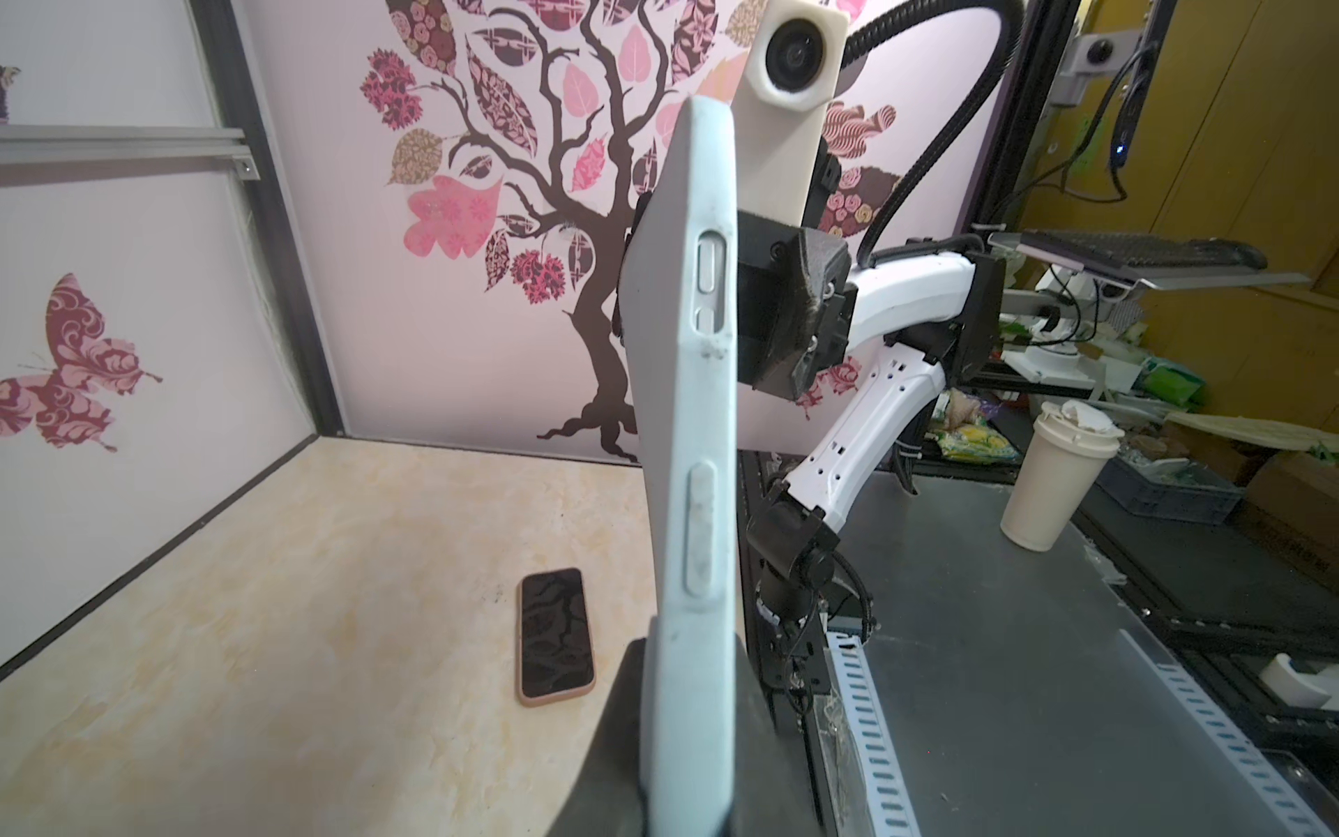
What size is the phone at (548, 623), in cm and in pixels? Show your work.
True span ≈ 14.1 cm
Edges: (543, 573), (558, 700)
Apparent span = sqrt((558 - 543)^2 + (700 - 573)^2) = 128 px
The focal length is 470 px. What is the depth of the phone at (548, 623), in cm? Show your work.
Distance = focal length * true span / apparent span = 470 * 14.1 / 128 = 51.8 cm
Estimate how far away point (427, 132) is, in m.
0.655
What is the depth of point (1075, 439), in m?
0.594
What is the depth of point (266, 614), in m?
0.508
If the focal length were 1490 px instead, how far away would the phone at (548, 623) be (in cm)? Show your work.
Distance = focal length * true span / apparent span = 1490 * 14.1 / 128 = 164.1 cm
